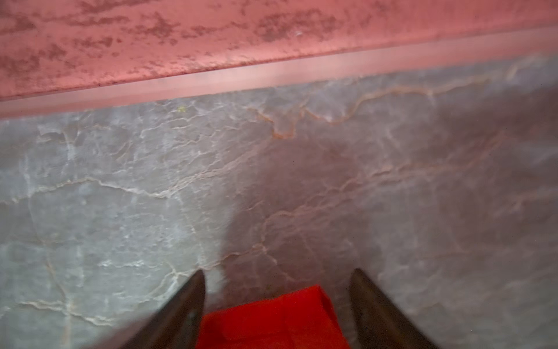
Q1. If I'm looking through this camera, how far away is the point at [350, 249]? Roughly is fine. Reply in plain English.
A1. Seen from the camera, the point at [350, 249] lies at a depth of 0.10 metres.

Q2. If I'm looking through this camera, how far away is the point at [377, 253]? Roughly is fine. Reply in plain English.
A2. Seen from the camera, the point at [377, 253] lies at a depth of 0.10 metres.

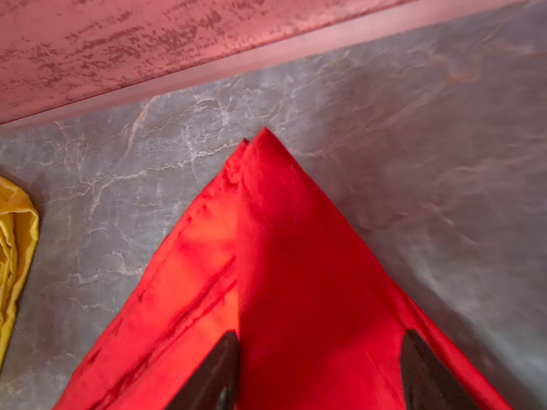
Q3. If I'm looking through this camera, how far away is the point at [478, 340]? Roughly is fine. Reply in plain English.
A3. Seen from the camera, the point at [478, 340] lies at a depth of 0.11 metres.

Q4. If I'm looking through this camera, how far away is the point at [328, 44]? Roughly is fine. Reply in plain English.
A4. Seen from the camera, the point at [328, 44] lies at a depth of 0.17 metres.

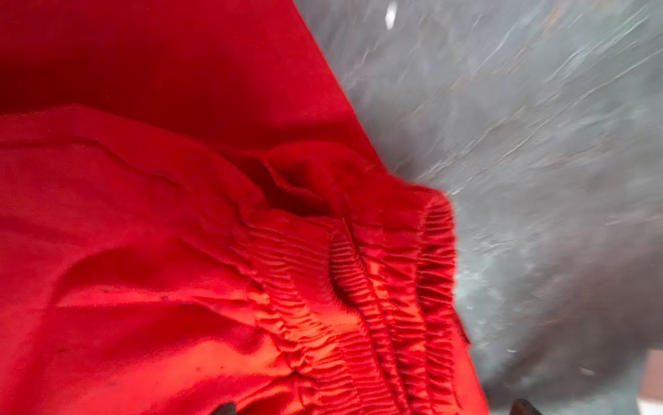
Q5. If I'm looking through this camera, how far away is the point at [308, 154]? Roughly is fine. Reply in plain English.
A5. Seen from the camera, the point at [308, 154] lies at a depth of 0.16 metres.

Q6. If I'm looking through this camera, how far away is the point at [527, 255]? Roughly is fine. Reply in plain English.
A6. Seen from the camera, the point at [527, 255] lies at a depth of 0.18 metres.

